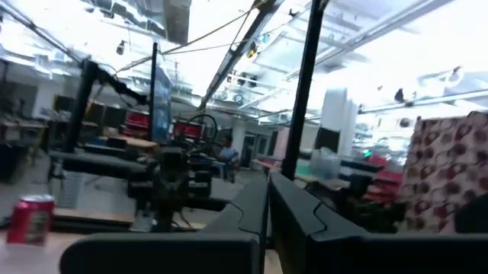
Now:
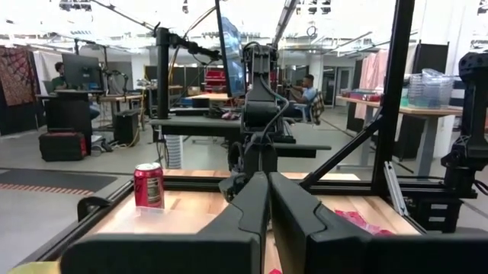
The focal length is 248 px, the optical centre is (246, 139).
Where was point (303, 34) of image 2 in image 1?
[231, 100]
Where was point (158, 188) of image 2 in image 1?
[43, 225]
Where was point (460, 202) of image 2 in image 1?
hidden
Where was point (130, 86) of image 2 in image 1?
[29, 113]
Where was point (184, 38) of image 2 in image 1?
[113, 77]
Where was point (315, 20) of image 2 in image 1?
[242, 90]
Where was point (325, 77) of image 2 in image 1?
[245, 141]
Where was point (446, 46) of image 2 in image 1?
[338, 133]
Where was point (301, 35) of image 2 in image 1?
[229, 100]
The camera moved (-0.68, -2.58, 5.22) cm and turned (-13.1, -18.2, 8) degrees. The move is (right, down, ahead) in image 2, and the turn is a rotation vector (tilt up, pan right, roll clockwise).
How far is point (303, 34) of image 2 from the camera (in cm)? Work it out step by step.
Same point in image 1: (231, 100)
Lens distortion: small
With the camera's turn undone = (231, 100) rotated by (13.1, 18.2, -8) degrees = (303, 33)
Shift in y = 33 - 34 = -1 px, too small to triangulate
Depth ≈ 452.9 cm
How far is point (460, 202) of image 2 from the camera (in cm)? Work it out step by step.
Same point in image 1: hidden, so can't triangulate
Depth ≈ 70.0 cm
